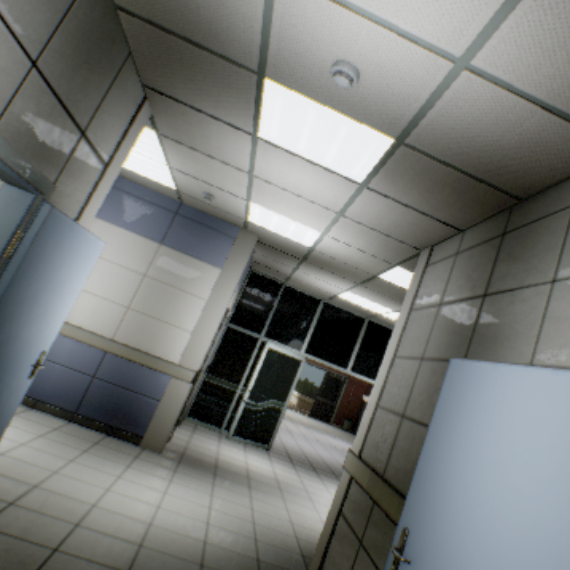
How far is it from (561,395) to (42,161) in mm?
3219

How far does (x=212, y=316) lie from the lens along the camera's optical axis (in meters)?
7.63

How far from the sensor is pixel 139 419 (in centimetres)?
742

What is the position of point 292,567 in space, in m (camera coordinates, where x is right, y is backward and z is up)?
(0.12, -4.96, -2.59)

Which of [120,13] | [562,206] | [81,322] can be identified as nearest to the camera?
[562,206]

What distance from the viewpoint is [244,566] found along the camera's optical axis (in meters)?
4.62

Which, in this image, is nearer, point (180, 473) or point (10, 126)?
point (10, 126)

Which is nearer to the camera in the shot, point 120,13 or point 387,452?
point 120,13

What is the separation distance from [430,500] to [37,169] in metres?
2.98

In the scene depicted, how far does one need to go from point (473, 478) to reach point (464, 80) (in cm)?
198

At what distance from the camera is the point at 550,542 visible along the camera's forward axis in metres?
1.83

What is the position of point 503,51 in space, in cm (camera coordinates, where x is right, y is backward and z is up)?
(100, -213, 107)

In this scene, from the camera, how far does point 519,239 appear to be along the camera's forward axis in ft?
10.6

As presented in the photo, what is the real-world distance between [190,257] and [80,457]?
116 inches

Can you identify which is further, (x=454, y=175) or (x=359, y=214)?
(x=359, y=214)

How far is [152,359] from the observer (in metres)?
7.47

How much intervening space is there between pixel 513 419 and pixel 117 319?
6.22 metres

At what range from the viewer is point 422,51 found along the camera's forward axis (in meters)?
2.38

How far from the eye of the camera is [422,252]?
528 cm

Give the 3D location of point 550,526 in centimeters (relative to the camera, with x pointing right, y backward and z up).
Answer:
(100, -186, -90)

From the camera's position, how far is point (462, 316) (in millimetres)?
3701

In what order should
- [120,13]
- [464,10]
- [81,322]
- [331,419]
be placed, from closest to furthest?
1. [464,10]
2. [120,13]
3. [81,322]
4. [331,419]

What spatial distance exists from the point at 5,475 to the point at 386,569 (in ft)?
11.3
